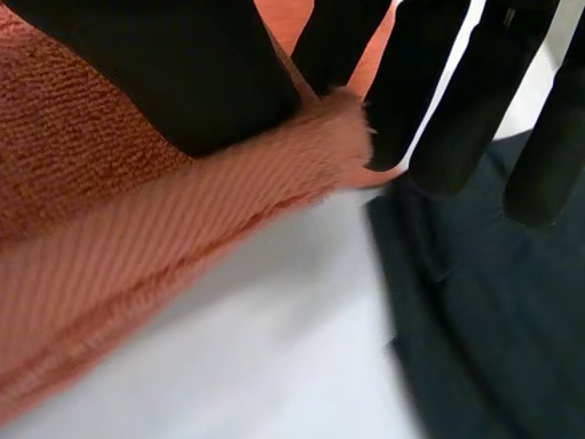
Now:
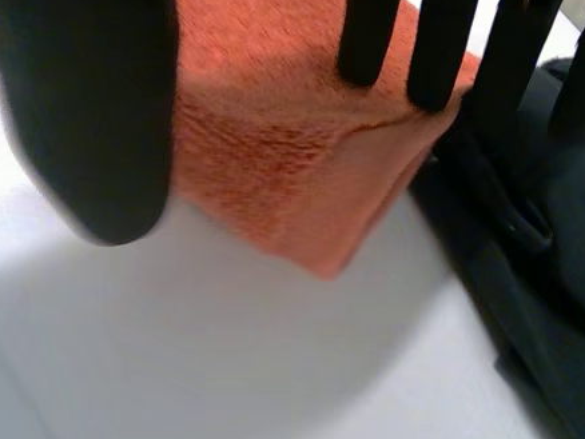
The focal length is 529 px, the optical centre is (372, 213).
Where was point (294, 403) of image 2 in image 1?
[259, 348]
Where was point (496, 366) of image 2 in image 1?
[389, 345]
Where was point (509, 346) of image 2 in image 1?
[400, 335]
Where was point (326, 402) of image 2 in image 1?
[278, 350]
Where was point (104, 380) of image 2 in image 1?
[159, 317]
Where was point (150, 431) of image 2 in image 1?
[179, 350]
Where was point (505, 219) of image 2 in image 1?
[421, 255]
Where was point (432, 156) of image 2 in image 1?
[387, 193]
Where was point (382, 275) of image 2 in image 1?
[331, 273]
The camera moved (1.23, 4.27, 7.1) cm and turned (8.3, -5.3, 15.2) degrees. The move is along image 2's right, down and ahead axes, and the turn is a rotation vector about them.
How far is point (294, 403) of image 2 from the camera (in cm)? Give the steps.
Match in image 1: (259, 348)
Lens distortion: small
Corrected for the turn = (259, 348) rotated by (-8.3, 5.3, -15.2) degrees = (355, 450)
Parallax in x = 355 − 294 = 61 px
Pixels from centre = 355 − 372 = -17 px
Depth = (focal length × move right − pixels from centre × move ahead) / parallax = (529 × 1.23 − (-17) × 7.1) / 61 = (650.67 − (-120.7)) / 61 = 771.37 / 61 = 12.6 cm
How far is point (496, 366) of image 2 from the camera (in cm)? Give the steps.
Match in image 1: (389, 345)
Lens distortion: small
Corrected for the turn = (389, 345) rotated by (-8.3, 5.3, -15.2) degrees = (486, 415)
Parallax in y = 415 − 366 = 49 px
Pixels from centre = 415 − 213 = 202 px
Depth = (focal length × move down − pixels from centre × move ahead) / parallax = (529 × 4.27 − 202 × 7.1) / 49 = (2258.83 − 1434.2) / 49 = 824.63 / 49 = 16.8 cm
